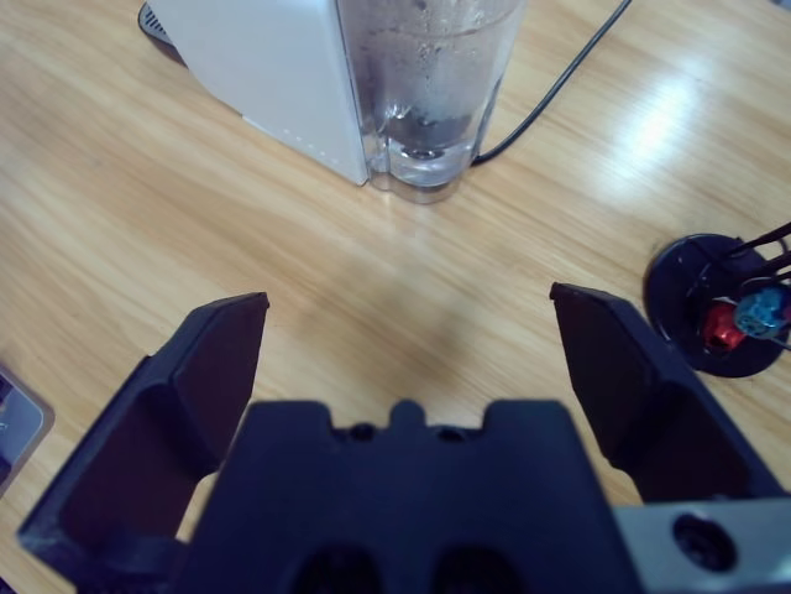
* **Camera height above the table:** 27.0 cm
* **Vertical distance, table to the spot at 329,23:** 13.6 cm
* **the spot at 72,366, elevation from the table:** 0.0 cm
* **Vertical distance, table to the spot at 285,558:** 22.2 cm
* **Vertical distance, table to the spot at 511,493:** 21.8 cm
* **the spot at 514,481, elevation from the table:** 21.7 cm
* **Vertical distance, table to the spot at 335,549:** 22.2 cm
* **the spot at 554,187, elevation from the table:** 0.0 cm
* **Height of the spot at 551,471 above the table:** 21.6 cm
